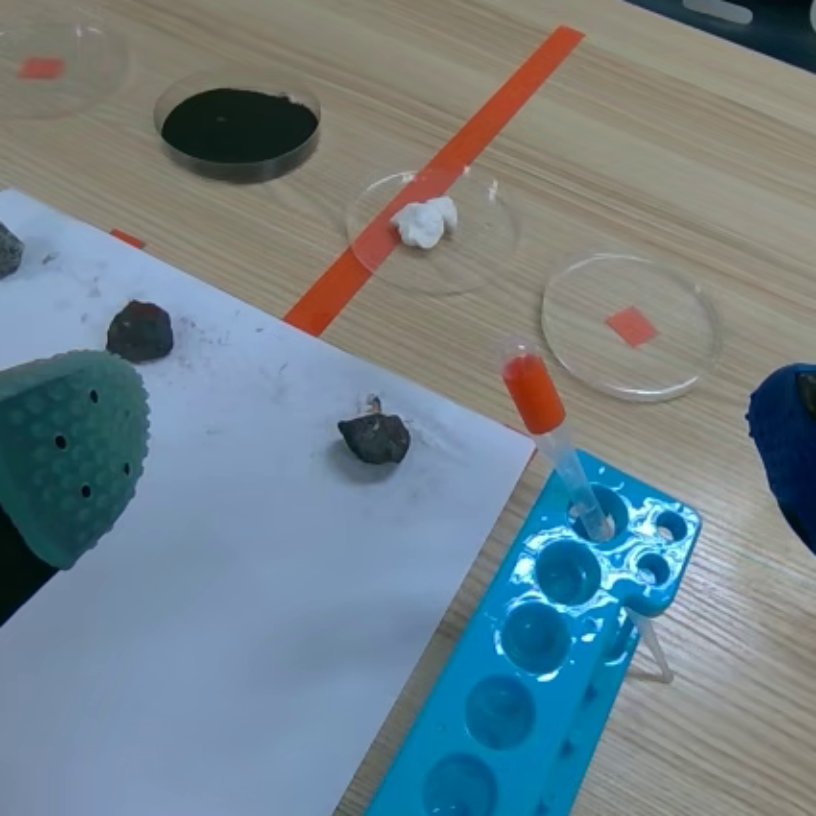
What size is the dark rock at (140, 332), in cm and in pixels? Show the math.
Real size ≈ 2.6 cm
Edge pixels: (140, 302), (140, 361)
Apparent size = 361 − 302 = 59 px
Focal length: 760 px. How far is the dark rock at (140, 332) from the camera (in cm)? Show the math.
Depth = focal length × real size ÷ apparent size = 760 × 2.6 ÷ 59 = 33.5 cm
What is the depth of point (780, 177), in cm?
46.8
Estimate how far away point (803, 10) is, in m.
1.11
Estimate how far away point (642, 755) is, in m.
0.27
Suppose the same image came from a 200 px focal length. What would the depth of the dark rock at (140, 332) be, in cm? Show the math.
Depth = focal length × real size ÷ apparent size = 200 × 2.6 ÷ 59 = 8.8 cm
